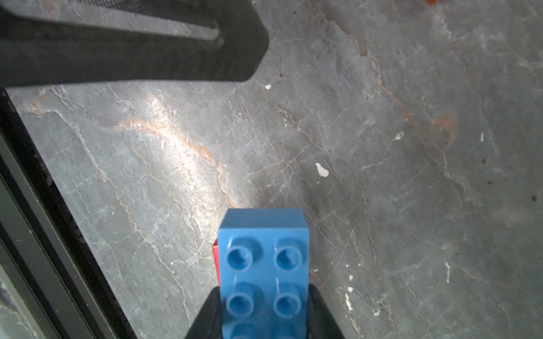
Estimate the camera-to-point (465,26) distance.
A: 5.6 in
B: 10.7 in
A: 5.6 in
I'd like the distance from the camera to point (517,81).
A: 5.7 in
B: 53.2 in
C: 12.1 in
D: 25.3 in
A: 5.7 in
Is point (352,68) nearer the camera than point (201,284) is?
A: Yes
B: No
A: Yes
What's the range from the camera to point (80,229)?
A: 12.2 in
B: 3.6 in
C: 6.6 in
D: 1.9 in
C: 6.6 in
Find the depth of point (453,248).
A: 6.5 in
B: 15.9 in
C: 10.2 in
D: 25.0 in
A: 6.5 in
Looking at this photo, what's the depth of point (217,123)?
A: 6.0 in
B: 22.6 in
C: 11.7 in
A: 6.0 in
